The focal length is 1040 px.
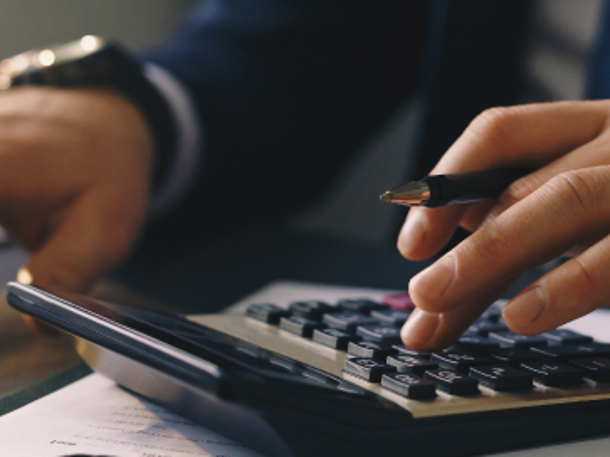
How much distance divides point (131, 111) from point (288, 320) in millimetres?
335

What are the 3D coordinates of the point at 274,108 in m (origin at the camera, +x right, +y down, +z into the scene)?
(-0.03, -0.12, 1.00)

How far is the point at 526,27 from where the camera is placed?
43.0 inches

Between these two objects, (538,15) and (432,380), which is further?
(538,15)

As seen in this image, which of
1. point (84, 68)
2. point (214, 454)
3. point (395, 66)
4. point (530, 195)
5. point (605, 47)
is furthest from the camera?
point (395, 66)

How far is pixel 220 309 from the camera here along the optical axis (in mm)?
614

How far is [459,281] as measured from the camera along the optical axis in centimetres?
41

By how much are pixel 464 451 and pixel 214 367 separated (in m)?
0.10

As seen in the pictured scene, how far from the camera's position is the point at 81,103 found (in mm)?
724

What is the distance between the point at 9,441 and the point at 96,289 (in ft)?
0.91

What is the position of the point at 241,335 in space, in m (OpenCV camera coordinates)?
(-0.03, 0.05, 0.45)

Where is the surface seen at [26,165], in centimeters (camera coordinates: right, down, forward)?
(-17, -4, 65)

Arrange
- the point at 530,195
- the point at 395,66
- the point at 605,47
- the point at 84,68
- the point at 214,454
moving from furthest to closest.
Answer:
1. the point at 395,66
2. the point at 605,47
3. the point at 84,68
4. the point at 530,195
5. the point at 214,454

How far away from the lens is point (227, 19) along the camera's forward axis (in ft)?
3.56

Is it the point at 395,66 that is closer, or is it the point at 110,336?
the point at 110,336

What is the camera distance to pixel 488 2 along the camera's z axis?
1.04 meters

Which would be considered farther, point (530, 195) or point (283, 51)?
point (283, 51)

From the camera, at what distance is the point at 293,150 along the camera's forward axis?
3.32 ft

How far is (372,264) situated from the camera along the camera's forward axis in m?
0.75

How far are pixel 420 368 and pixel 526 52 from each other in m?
0.76

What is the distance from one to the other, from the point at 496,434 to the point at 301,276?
1.13 ft

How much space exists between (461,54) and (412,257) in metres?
0.61

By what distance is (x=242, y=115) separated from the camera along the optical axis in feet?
3.12
